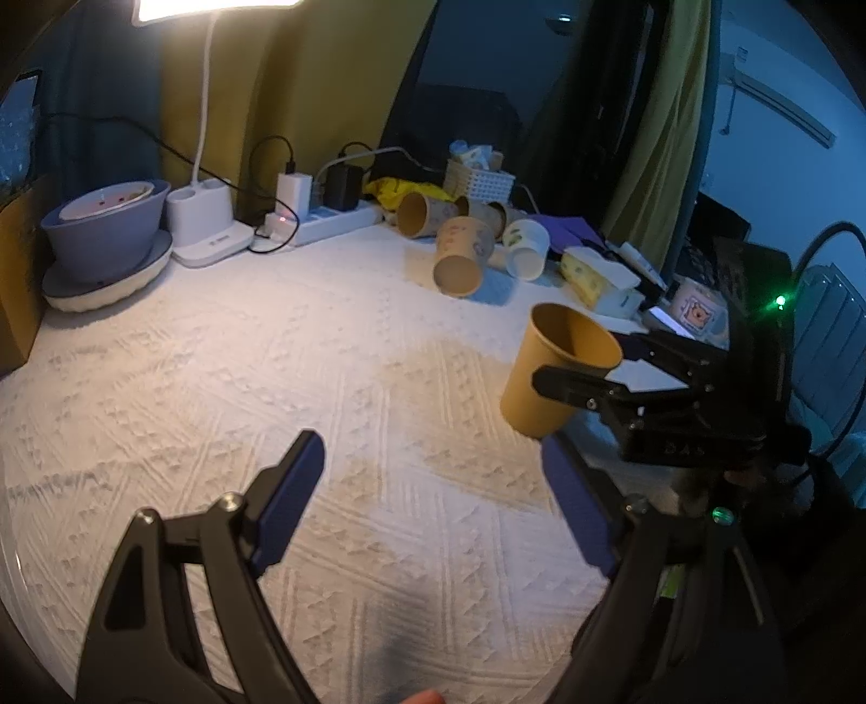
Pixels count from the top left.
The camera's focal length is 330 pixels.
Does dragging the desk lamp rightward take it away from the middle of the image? No
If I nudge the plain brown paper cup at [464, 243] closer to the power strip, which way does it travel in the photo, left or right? Left
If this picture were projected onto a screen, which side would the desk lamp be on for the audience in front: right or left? Left
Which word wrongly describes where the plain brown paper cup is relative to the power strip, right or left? Left
